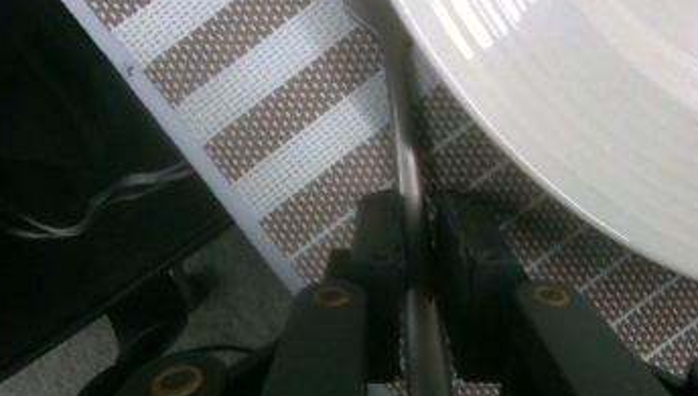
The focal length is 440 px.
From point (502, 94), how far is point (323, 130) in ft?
0.16

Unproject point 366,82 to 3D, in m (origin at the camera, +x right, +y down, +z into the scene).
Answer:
(0.004, -0.029, 0.111)

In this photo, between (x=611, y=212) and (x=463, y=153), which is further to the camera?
(x=463, y=153)

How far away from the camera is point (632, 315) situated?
0.388 feet

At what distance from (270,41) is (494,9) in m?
0.06

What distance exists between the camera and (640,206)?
80 millimetres

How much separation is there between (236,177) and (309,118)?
24 mm

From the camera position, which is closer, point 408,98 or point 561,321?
point 561,321

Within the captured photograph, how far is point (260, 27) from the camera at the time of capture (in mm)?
110

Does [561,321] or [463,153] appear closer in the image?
[561,321]

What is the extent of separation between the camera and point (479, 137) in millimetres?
113

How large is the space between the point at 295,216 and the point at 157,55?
0.171 ft

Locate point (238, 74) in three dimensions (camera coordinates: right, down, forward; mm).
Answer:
(-27, -31, 112)

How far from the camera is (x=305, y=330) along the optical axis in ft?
0.20

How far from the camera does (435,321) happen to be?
0.292ft

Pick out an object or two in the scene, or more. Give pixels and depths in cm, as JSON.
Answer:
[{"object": "striped mat", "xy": [252, 63], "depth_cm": 11.1}, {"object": "spoon", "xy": [406, 143], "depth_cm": 10.9}]

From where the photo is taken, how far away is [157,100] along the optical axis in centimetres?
11.3

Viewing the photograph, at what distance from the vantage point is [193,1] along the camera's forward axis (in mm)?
110
